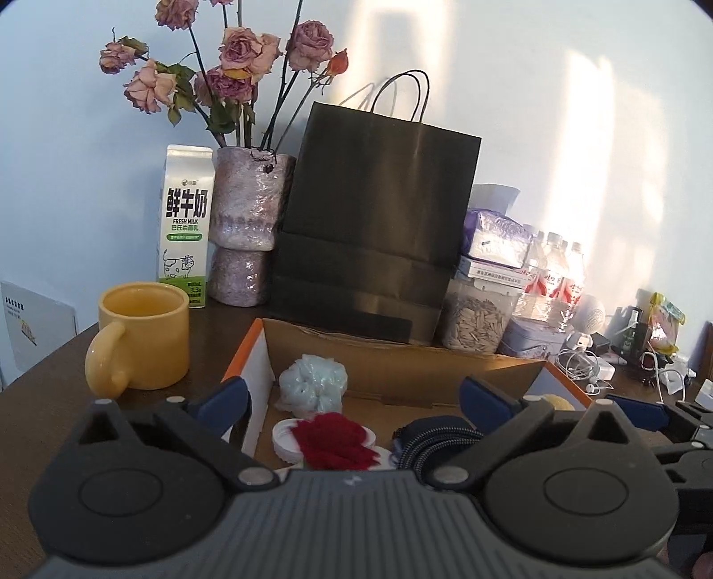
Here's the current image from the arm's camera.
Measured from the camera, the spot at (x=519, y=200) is 55.3 cm away.
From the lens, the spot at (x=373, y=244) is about 47.3 cm away.
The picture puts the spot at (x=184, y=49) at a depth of 45.9 cm.
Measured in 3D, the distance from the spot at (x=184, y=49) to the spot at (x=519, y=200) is 72.8 cm.
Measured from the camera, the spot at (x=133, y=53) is 31.5 cm away.
